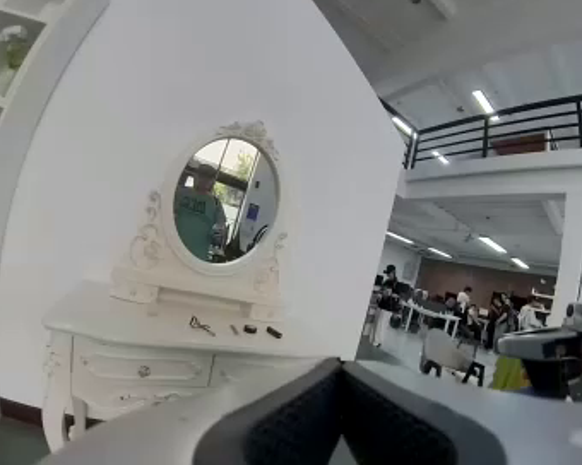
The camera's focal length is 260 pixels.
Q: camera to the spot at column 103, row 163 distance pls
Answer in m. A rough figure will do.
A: 0.85 metres
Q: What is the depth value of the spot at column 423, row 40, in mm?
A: 3273 millimetres
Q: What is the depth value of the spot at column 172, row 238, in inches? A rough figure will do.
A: 39 inches
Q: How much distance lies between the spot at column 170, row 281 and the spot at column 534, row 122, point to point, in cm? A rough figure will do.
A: 394 centimetres
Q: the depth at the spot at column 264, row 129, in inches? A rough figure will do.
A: 43 inches
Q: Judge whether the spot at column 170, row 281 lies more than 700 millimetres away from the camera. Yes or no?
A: Yes
